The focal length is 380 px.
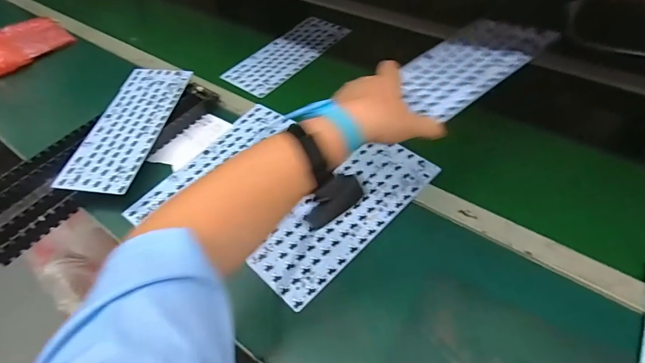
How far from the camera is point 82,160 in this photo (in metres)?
0.568

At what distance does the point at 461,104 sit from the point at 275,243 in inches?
11.62

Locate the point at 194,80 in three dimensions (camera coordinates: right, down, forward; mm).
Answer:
(-257, -201, 725)

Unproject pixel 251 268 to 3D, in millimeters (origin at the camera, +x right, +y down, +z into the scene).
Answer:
(-94, 114, 485)

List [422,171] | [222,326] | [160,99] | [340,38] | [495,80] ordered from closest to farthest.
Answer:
1. [222,326]
2. [495,80]
3. [422,171]
4. [160,99]
5. [340,38]

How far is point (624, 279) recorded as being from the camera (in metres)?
0.481

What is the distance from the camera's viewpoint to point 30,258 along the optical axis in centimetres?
85.7

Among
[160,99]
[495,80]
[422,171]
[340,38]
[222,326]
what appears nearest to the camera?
[222,326]

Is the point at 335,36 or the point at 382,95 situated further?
the point at 335,36

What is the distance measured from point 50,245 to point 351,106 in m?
0.872

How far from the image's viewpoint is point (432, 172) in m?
0.595

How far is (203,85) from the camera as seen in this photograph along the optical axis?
0.718m

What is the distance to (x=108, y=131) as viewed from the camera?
0.613 meters

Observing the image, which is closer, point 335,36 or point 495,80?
point 495,80

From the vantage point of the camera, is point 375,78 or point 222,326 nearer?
point 222,326

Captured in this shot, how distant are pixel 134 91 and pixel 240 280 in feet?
1.455

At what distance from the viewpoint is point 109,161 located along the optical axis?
0.568 m

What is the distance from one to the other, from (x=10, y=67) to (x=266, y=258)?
0.770 meters

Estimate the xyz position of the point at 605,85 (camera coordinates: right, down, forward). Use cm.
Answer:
(55.6, -19.1, 80.5)

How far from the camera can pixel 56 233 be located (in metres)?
0.876

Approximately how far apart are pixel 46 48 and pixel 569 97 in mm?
1206

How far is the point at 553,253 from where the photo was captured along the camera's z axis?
1.685 ft

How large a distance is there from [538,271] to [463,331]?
5.23 inches
